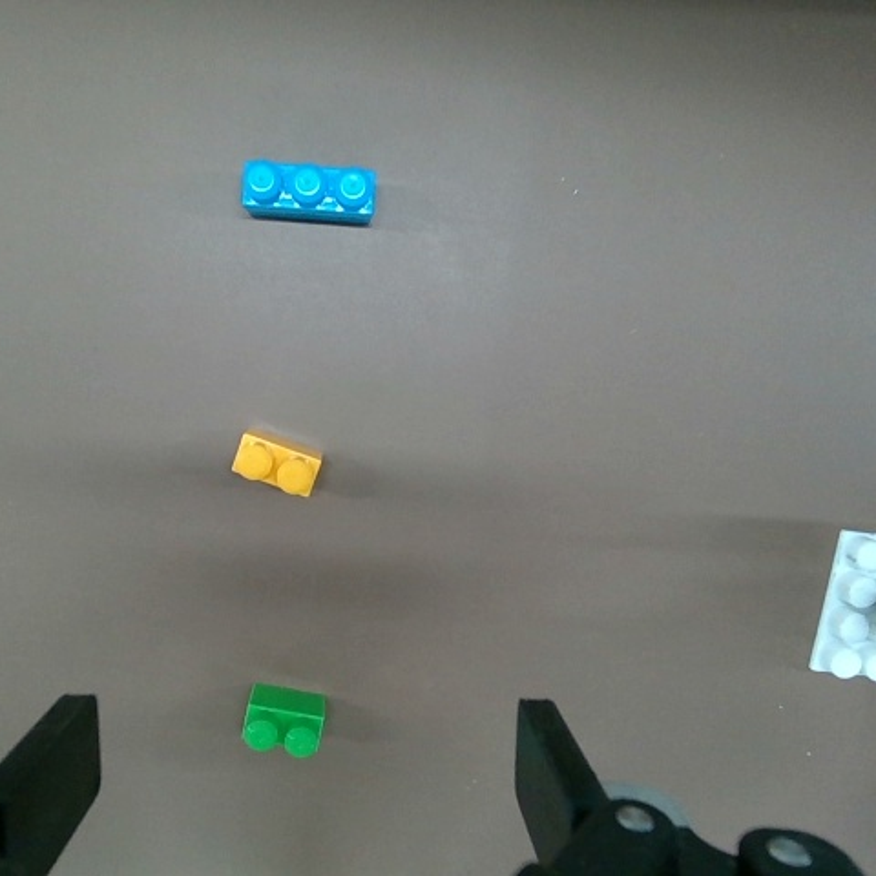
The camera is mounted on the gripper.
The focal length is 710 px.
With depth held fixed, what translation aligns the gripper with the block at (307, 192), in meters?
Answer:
0.025 m to the left and 0.211 m up in the tool frame.
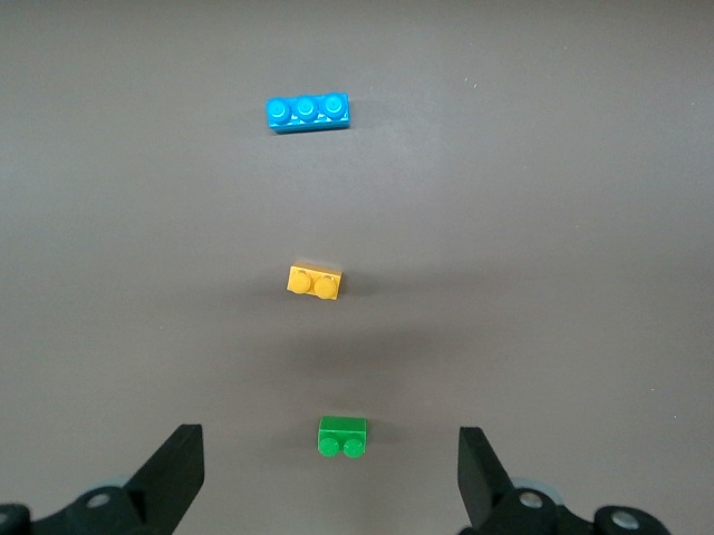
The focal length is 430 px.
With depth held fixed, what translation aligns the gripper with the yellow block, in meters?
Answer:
0.053 m to the left and 0.022 m up in the tool frame.
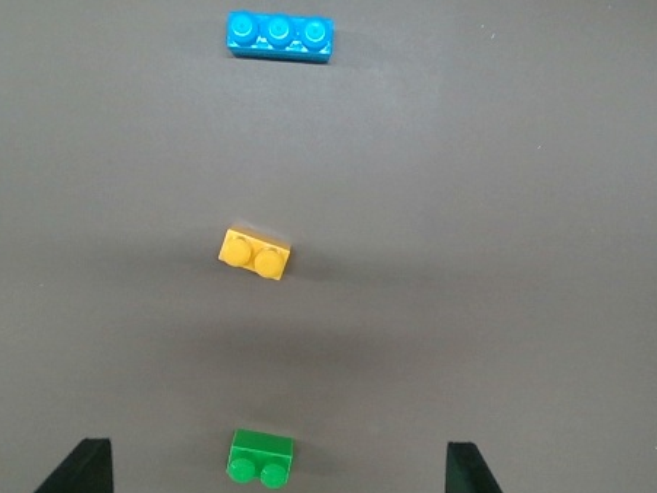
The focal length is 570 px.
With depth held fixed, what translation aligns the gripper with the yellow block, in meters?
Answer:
0.056 m to the left and 0.022 m up in the tool frame.
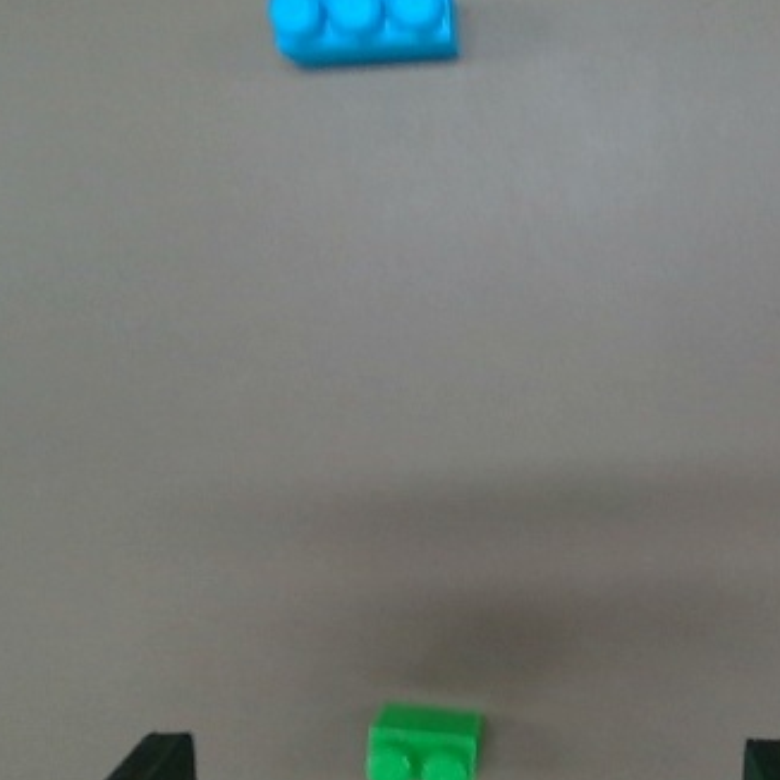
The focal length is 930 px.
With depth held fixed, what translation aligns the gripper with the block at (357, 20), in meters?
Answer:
0.081 m to the left and 0.235 m up in the tool frame.
